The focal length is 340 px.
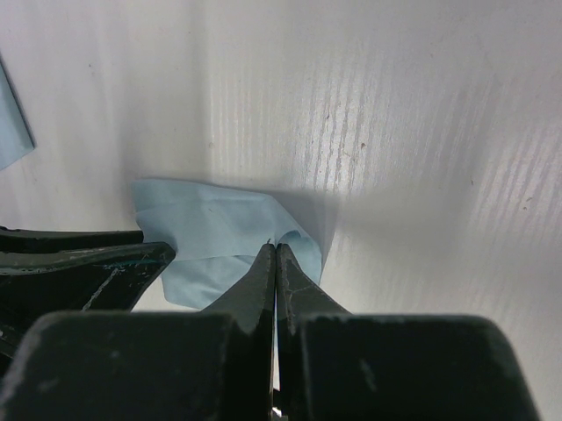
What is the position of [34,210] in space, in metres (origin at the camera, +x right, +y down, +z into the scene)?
(-0.220, -0.001, 0.302)

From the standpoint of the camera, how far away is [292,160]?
16.9 centimetres

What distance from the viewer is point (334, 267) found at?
6.86 inches

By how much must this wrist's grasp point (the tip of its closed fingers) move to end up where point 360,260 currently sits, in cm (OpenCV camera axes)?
(4.0, 0.7, 1.7)

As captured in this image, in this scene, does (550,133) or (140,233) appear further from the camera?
(140,233)

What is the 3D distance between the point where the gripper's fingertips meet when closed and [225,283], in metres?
0.073

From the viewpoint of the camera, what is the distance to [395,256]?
15.7 cm

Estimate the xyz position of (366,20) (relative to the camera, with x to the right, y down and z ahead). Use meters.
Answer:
(0.034, -0.077, 0.136)

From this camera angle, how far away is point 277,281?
103 mm

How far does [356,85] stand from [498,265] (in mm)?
94

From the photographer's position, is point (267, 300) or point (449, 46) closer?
point (267, 300)

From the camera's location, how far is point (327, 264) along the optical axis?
0.176 metres

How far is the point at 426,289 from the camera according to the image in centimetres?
15.5

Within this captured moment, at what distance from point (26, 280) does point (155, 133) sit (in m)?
0.103

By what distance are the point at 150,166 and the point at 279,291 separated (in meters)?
0.157

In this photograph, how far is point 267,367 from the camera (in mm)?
53

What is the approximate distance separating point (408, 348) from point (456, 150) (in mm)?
122

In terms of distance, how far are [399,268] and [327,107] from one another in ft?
0.265

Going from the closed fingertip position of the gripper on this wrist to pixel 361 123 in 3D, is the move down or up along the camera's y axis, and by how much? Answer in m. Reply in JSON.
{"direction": "up", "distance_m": 0.055}

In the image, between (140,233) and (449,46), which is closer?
(449,46)

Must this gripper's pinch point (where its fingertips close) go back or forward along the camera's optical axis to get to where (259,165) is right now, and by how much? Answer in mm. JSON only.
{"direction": "forward", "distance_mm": 29}

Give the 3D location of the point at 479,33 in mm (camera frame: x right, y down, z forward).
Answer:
(70, -63, 121)

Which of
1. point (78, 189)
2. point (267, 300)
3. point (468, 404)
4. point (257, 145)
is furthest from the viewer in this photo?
point (78, 189)

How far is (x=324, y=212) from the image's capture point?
16.9cm

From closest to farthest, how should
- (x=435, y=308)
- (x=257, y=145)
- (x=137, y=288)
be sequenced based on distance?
(x=435, y=308) < (x=257, y=145) < (x=137, y=288)

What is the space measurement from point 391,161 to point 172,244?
142 millimetres

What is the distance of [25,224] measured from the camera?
12.51 inches
